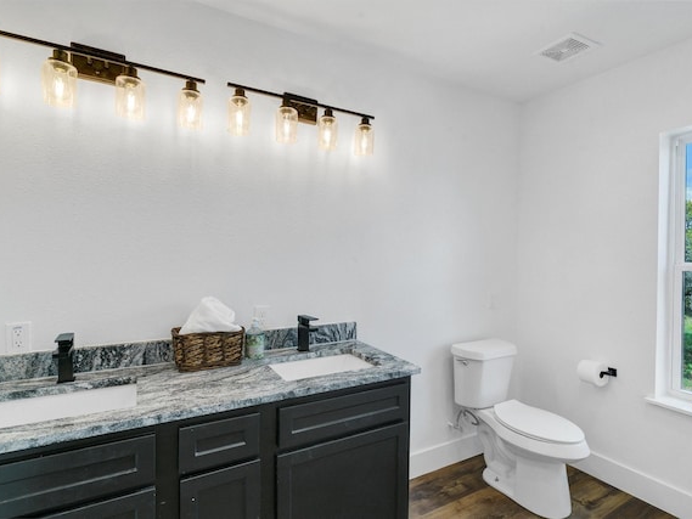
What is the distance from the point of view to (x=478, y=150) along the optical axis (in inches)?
108

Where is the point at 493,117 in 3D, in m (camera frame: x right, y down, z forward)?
(1.08, -1.05, 2.80)

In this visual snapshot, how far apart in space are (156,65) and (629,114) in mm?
2636

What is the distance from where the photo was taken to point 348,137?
7.28 ft

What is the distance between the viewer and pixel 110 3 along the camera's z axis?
5.42 ft

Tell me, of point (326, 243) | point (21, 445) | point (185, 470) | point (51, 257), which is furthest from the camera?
point (326, 243)

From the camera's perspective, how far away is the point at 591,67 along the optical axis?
2.36m

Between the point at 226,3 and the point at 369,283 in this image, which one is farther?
the point at 369,283

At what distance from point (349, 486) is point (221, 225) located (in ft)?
4.31

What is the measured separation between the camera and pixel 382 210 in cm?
234

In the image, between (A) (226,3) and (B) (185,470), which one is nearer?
(B) (185,470)

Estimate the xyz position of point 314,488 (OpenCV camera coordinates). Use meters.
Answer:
(-0.12, 0.91, 1.54)

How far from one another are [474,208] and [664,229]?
1.09 meters

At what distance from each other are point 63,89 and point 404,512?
227cm

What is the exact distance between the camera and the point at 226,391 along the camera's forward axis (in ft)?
4.77

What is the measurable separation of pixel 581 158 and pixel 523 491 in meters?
2.12

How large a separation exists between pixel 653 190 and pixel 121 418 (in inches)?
111

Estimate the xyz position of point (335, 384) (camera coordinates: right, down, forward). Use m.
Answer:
(-0.04, 0.51, 1.56)

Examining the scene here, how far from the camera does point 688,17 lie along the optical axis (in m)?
1.84

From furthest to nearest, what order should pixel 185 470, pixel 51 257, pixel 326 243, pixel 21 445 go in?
pixel 326 243 → pixel 51 257 → pixel 185 470 → pixel 21 445

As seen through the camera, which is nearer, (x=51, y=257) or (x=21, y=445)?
(x=21, y=445)

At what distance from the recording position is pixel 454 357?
2.55 metres

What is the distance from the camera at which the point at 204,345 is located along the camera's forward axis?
168 centimetres
